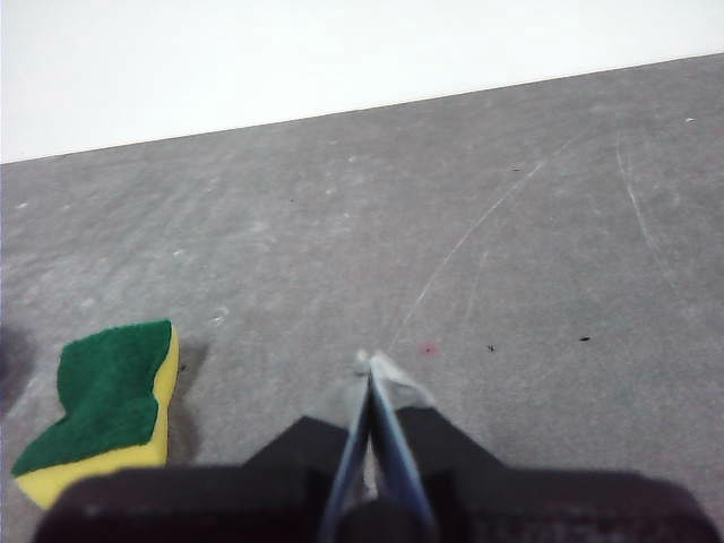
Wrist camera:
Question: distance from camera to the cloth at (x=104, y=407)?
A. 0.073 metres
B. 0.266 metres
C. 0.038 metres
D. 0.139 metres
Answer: B. 0.266 metres

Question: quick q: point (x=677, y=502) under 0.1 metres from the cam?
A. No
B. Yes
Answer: B. Yes

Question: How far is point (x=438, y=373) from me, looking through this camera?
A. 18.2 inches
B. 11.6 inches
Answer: B. 11.6 inches

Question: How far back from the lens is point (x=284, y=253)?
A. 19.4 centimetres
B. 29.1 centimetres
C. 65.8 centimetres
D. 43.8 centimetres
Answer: D. 43.8 centimetres

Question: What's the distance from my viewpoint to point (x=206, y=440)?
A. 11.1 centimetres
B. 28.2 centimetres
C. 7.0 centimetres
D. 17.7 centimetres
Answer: B. 28.2 centimetres

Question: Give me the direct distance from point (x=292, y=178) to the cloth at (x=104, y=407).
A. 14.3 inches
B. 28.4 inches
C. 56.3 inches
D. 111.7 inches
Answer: A. 14.3 inches

